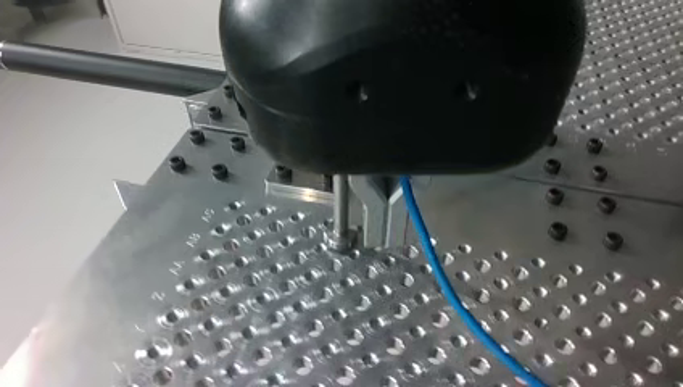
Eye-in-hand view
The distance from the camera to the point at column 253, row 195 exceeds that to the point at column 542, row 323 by 5.9 cm.
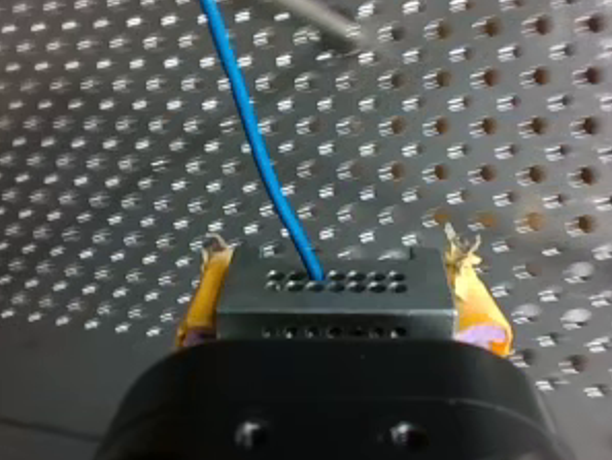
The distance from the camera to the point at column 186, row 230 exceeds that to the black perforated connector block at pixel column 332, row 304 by 22.0 cm.
